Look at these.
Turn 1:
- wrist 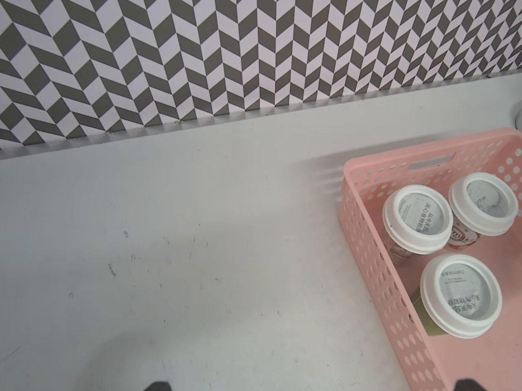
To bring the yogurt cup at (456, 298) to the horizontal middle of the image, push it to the left.
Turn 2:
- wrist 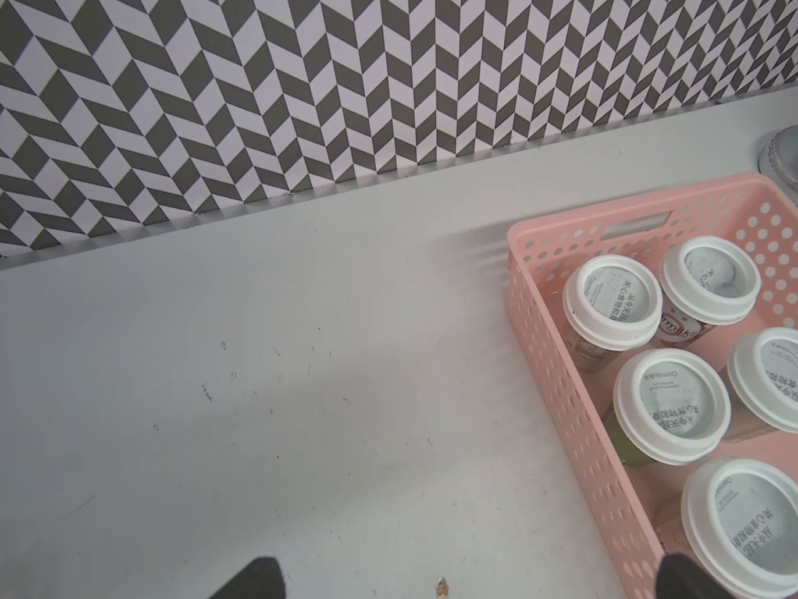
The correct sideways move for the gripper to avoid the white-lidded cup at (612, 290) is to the left.
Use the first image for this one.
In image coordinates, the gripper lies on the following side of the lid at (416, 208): left.
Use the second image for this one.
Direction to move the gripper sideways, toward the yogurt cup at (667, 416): right.
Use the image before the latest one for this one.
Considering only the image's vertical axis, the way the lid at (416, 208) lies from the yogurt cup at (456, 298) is up.
